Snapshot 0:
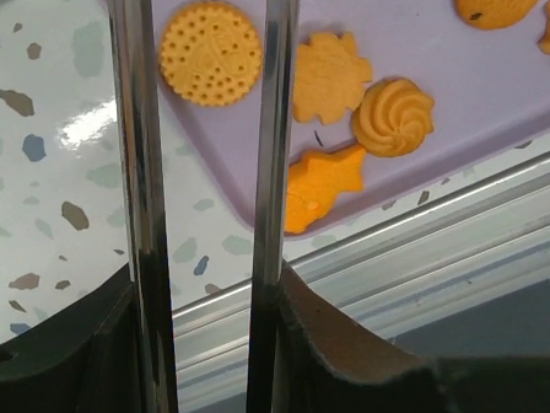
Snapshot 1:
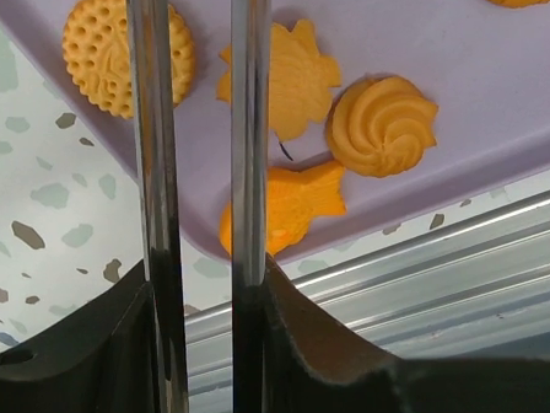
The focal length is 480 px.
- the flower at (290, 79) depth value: 164 millimetres.
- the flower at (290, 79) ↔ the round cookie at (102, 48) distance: 66 millimetres.
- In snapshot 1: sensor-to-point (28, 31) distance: 162 millimetres.
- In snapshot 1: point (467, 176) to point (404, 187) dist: 25 millimetres.
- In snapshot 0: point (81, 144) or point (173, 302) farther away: Point (173, 302).
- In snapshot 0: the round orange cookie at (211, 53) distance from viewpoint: 211 millimetres.
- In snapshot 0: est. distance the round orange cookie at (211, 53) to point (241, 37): 15 millimetres.
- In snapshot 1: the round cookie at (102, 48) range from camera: 159 millimetres.
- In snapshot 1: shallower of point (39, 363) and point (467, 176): Point (39, 363).
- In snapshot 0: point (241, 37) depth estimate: 209 millimetres.
